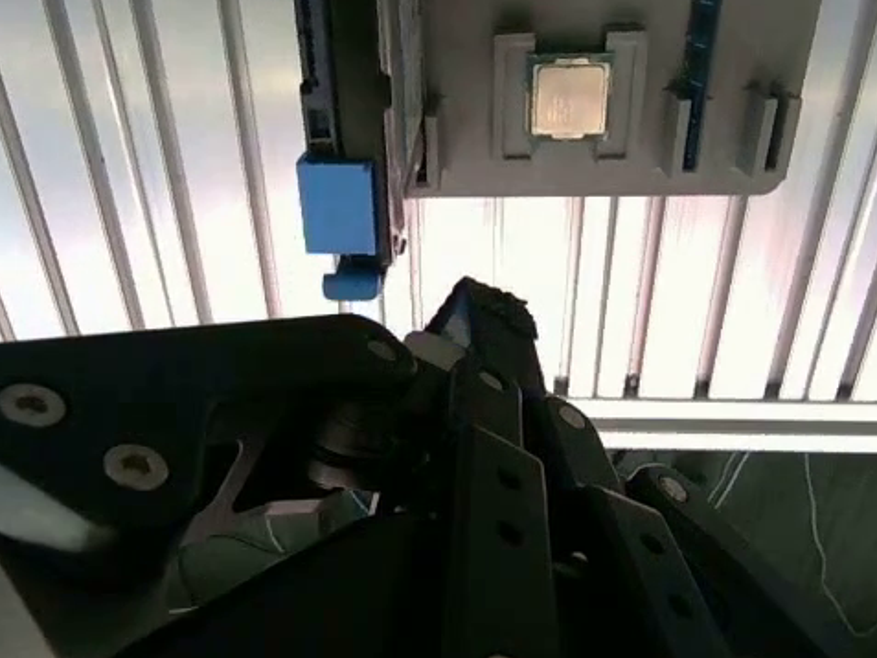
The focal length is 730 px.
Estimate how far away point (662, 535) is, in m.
0.10
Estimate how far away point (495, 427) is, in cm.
10.9
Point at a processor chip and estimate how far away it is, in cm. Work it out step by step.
Pixel: (570, 87)
Edges: (569, 57), (569, 138)
Size in the image = 138 − 57 = 81 px
Real size ≈ 3.4 cm
Depth = focal length × real size / size in the image = 730 × 3.4 / 81 = 30.6 cm
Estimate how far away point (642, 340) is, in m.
0.41
